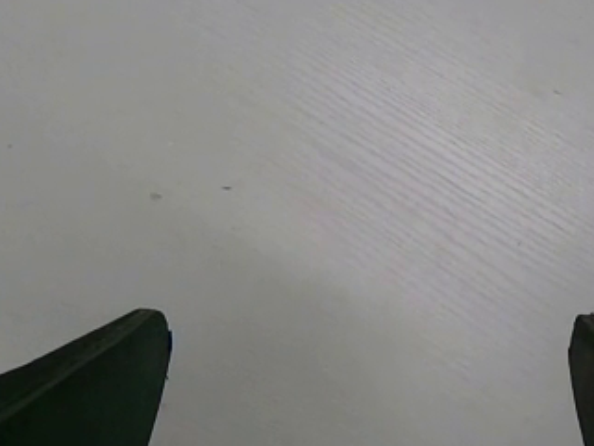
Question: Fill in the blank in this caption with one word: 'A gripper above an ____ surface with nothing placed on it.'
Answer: empty

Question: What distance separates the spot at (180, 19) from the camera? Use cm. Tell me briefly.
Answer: 38.4 centimeters.

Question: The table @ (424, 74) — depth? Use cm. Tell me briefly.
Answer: Looks like 38.1 centimeters.

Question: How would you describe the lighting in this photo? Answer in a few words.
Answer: Dim, with a soft sheen

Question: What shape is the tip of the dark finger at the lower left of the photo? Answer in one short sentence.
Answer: It tapers to a blunt, rounded tip.

